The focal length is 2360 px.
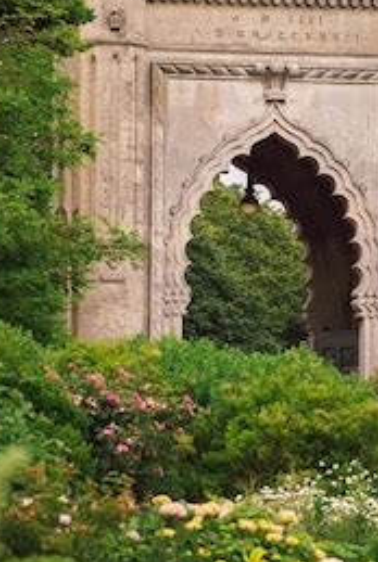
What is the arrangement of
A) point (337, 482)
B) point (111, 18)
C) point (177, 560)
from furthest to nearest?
point (111, 18)
point (337, 482)
point (177, 560)

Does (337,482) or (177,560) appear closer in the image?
(177,560)

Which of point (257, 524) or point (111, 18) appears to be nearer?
point (257, 524)

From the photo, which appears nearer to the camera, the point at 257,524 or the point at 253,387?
the point at 257,524

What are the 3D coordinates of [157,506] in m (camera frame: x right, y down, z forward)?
(-0.18, 1.32, 13.89)

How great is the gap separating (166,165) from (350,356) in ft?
19.0

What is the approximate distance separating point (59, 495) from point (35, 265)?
9453mm

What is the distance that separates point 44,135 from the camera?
75.1 ft

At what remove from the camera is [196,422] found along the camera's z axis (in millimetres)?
20222

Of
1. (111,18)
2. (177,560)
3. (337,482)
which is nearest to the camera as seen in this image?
(177,560)

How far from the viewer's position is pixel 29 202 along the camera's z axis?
23.1 metres

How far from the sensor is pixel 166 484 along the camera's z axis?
18.8 m

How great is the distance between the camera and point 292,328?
225ft

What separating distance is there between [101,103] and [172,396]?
2122 cm

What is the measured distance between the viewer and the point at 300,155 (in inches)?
1689

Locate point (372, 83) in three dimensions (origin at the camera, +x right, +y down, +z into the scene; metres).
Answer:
(3.36, -3.61, 42.94)

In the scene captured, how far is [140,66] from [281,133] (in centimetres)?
293

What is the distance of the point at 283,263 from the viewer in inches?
2703

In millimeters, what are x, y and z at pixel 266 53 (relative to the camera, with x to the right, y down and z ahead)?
(1392, -4121, 42433)

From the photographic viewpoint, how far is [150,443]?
18733 millimetres

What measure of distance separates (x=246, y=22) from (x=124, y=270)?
544 cm

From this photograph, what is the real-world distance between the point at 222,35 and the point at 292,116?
1.94 m

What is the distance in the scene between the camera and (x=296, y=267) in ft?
227
